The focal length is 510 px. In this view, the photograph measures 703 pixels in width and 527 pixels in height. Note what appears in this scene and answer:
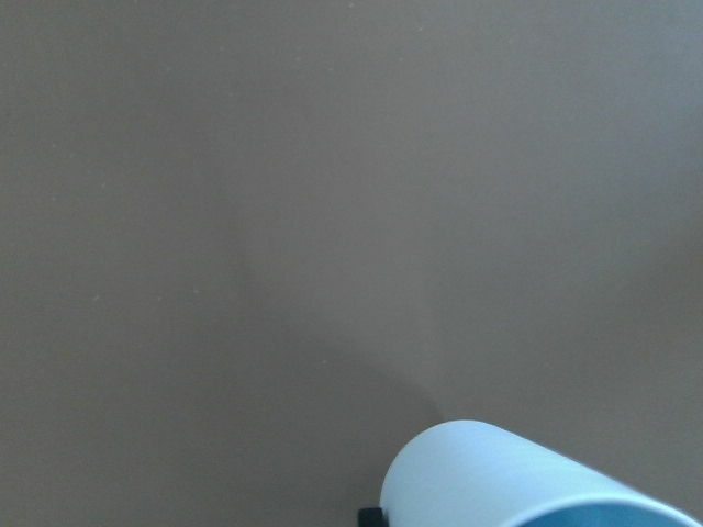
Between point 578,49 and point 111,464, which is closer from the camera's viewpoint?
point 111,464

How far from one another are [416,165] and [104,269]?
0.132 meters

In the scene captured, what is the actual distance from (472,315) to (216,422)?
0.111m

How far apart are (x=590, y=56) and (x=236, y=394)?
0.212m

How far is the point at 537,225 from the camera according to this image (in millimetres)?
219

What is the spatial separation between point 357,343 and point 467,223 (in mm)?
68

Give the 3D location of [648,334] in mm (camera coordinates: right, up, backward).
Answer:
(127, -29, -219)

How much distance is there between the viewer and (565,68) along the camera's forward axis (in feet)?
0.744

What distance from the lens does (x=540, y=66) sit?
22.6cm

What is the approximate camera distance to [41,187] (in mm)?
200

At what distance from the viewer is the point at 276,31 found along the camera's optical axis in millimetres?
215

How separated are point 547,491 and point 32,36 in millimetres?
249

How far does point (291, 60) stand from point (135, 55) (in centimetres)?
6.3

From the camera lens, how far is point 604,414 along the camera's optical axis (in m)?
0.214

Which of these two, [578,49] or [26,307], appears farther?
[578,49]

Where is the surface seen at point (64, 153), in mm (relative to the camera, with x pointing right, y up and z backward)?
(-114, 45, -202)

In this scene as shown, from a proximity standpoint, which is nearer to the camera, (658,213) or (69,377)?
(69,377)

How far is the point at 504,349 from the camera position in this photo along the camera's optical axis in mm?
212

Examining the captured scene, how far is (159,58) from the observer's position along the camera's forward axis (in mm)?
209

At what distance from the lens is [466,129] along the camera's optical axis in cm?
22.0

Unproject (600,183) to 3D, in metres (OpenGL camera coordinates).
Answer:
(0.109, 0.036, -0.223)
